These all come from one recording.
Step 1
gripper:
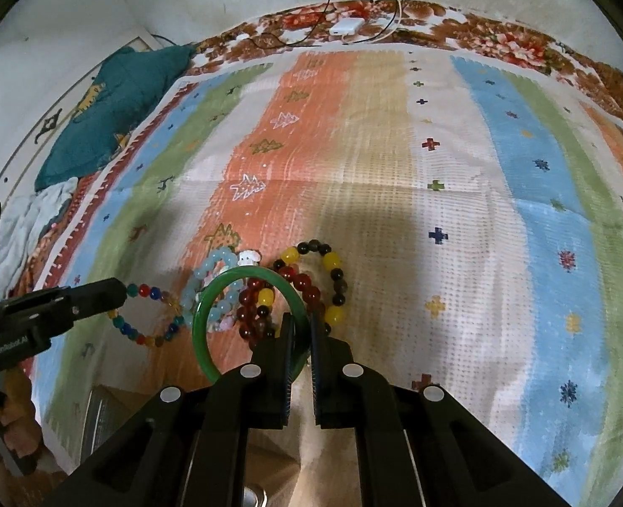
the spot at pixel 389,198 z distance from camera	21.8 centimeters
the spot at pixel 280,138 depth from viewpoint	29.9 centimeters
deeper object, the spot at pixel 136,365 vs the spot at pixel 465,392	the spot at pixel 136,365
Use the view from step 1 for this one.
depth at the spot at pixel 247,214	24.5 centimeters
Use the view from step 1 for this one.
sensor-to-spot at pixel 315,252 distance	20.8 centimeters
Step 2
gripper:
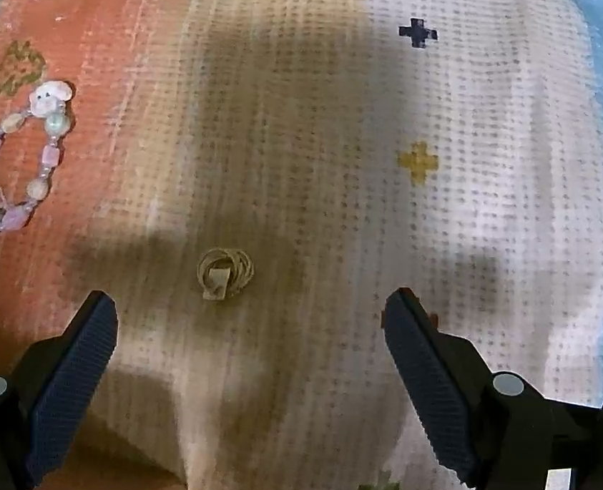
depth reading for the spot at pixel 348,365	14.2 centimeters
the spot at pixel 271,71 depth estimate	16.5 centimeters
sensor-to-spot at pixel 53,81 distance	16.7 centimeters
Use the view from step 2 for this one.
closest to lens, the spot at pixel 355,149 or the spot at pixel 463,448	the spot at pixel 463,448
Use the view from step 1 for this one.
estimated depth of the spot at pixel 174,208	27.9 centimeters
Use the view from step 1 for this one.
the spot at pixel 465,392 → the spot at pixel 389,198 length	16.8 centimeters
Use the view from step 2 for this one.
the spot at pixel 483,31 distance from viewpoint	16.2 centimeters
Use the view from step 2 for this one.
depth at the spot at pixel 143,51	17.0 centimeters
